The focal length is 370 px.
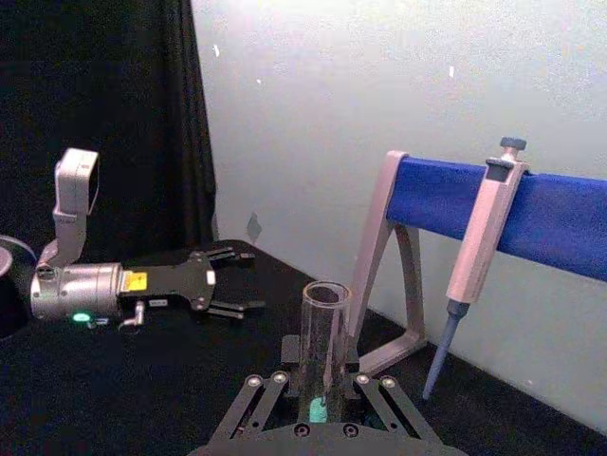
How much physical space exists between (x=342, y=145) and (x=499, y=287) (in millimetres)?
321

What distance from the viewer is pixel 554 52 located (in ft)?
1.18

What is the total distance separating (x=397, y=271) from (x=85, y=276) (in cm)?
42.1

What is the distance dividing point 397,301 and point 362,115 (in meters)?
0.30

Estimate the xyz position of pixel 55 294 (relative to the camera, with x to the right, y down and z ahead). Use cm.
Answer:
(-23.8, 6.5, 35.9)

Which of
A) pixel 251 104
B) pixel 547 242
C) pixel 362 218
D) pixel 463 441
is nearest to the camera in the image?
pixel 547 242

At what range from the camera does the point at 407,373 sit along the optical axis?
47.3cm

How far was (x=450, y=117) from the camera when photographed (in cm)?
46.0

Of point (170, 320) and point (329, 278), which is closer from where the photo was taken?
point (170, 320)

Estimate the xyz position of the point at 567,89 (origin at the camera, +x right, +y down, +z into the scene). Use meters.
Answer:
(0.258, -0.134, 0.358)

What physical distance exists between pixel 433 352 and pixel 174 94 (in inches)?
33.58

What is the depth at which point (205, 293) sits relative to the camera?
402mm

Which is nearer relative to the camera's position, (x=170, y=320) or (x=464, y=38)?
(x=464, y=38)

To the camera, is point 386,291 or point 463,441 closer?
point 463,441

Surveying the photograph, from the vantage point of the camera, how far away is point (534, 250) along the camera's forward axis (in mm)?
291

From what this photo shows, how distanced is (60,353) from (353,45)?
0.60 metres

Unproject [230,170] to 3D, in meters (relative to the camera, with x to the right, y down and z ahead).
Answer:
(-0.178, -0.146, 0.946)

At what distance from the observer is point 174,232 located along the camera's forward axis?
105.9cm

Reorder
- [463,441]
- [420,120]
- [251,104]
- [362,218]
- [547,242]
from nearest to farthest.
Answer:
[547,242], [463,441], [420,120], [362,218], [251,104]

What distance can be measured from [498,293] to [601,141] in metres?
0.20

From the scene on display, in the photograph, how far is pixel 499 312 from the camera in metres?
0.45

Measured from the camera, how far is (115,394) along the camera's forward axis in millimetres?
426

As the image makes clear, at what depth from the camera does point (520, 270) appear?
1.395ft
